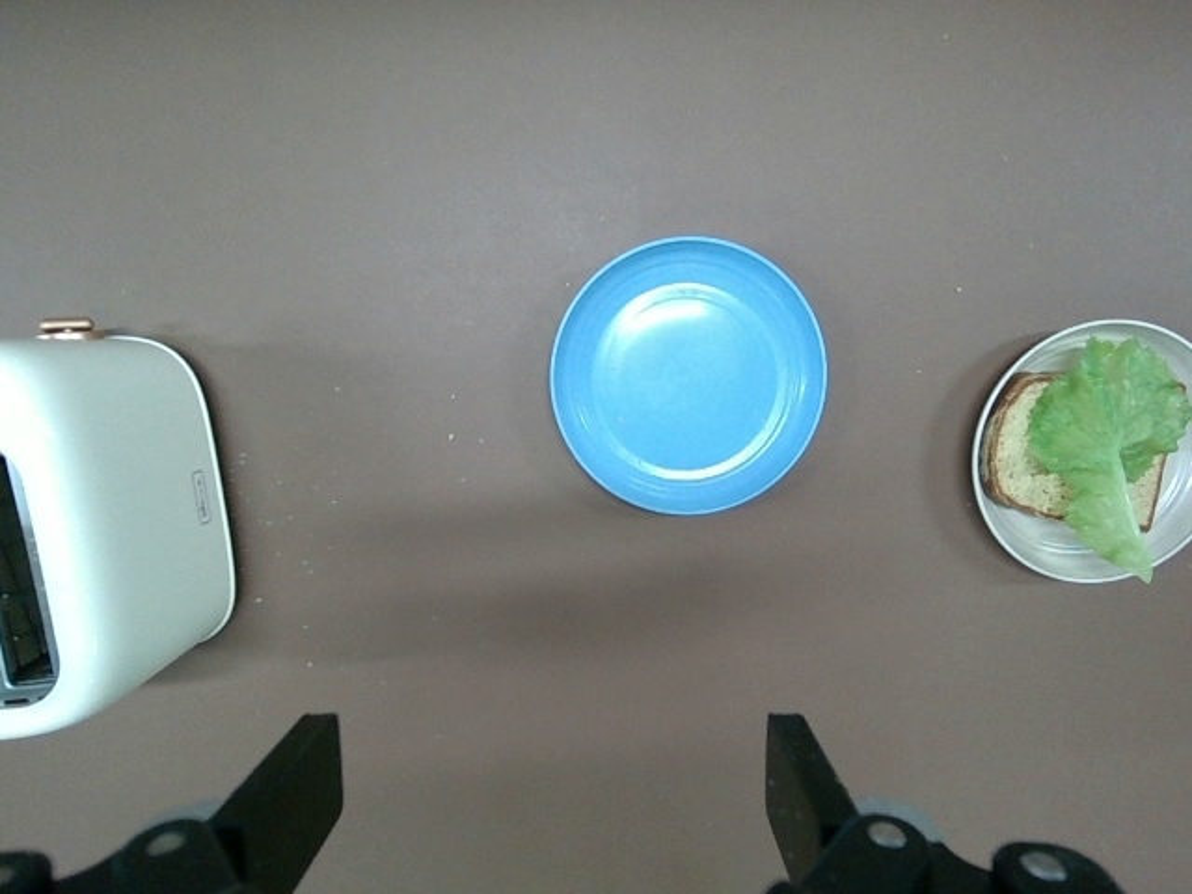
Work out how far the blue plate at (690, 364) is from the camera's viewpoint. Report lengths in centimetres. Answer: around 53.4 cm
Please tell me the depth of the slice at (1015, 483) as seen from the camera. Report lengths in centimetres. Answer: around 53.6 cm
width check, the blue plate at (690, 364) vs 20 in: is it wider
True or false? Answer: false
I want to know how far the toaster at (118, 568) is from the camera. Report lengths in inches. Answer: around 16.2 in
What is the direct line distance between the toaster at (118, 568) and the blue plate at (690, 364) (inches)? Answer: around 15.3 in
